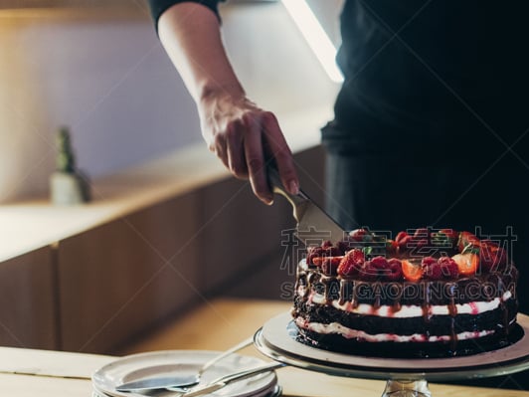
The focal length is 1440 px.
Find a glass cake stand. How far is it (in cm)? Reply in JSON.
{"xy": [410, 381], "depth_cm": 149.6}
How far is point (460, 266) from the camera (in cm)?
154.2
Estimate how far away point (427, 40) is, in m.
1.91
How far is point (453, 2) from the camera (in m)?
1.89
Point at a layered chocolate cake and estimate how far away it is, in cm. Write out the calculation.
Pixel: (406, 295)
Endpoints: (294, 297), (515, 293)
Size in the image = √((515 − 294)² + (297 − 293)²) = 221 px
Physical size ≈ 23.2 cm
Depth = focal length × physical size / size in the image = 1440 × 23.2 / 221 = 151.2 cm
